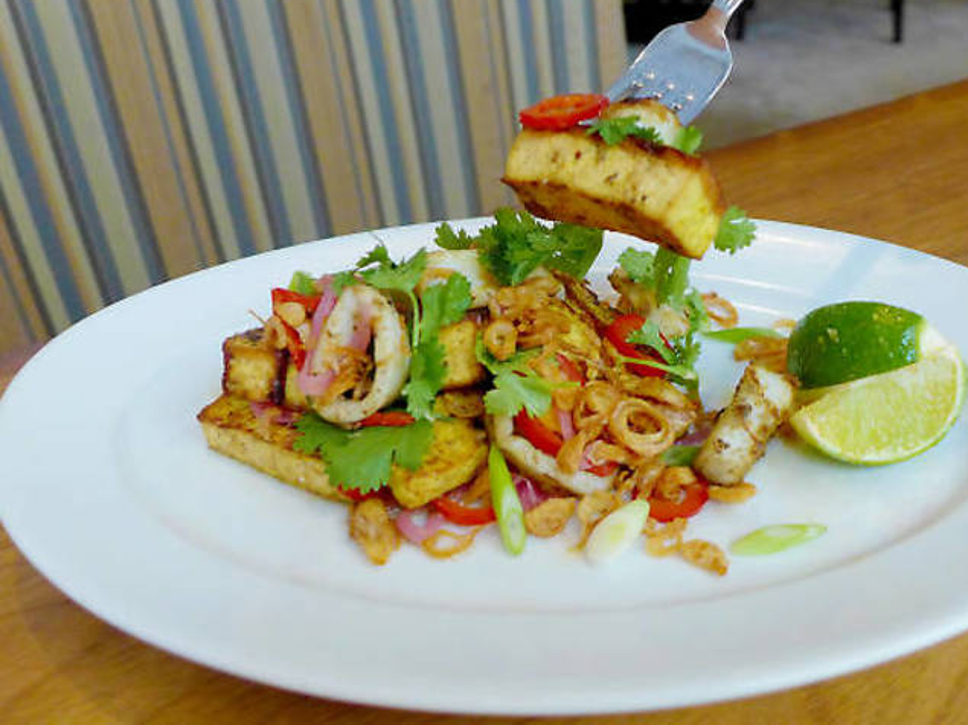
The longest visible dimension of the lime wedge @ (887,412) is 4.7 cm.
The real-world width of the golden brown tofu @ (618,186) is close to 2.6 cm.
Width-wise, the lime wedge @ (887,412) comes in at 2.4 cm.
